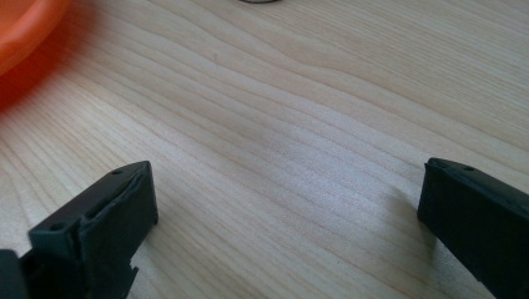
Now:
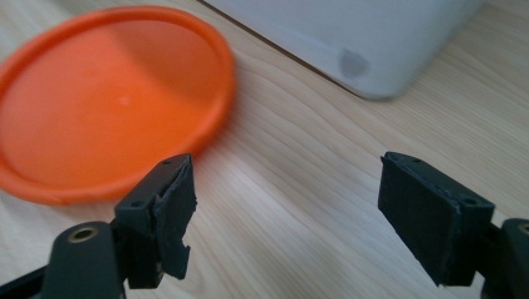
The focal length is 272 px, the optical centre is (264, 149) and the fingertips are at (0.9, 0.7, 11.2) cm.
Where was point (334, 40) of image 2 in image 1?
out of view
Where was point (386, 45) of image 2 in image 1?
out of view
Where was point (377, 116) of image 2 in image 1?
[265, 18]
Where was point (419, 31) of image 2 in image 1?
out of view
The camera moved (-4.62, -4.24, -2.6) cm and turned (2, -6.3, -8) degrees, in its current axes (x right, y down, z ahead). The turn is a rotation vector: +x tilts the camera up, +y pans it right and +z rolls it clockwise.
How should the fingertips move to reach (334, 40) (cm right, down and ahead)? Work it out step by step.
Match in image 1: out of view, so can't triangulate
Estimated depth ≈ 15.8 cm
Right of the camera = (x − centre x) × depth / focal length = (334 − 264) × 15.8 / 272 = 4.1 cm
Down from the camera = (y − centre y) × depth / focal length = (40 − 149) × 15.8 / 272 = -6.3 cm
Offset = (right, down, depth) − fingertips = (4.1, -6.3, 15.8) − (0.9, 0.7, 11.2) = (3.2, -7.0, 4.6) cm
Is that point where the fingertips would close? no
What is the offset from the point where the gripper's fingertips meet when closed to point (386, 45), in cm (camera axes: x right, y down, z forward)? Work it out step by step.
Match in image 1: out of view, so can't triangulate
Estimated depth ≈ 14.1 cm
Right of the camera = (x − centre x) × depth / focal length = (386 − 264) × 14.1 / 272 = 6.3 cm
Down from the camera = (y − centre y) × depth / focal length = (45 − 149) × 14.1 / 272 = -5.4 cm
Offset = (right, down, depth) − fingertips = (6.3, -5.4, 14.1) − (0.9, 0.7, 11.2) = (5.4, -6.1, 2.9) cm
Is that point where the fingertips would close? no
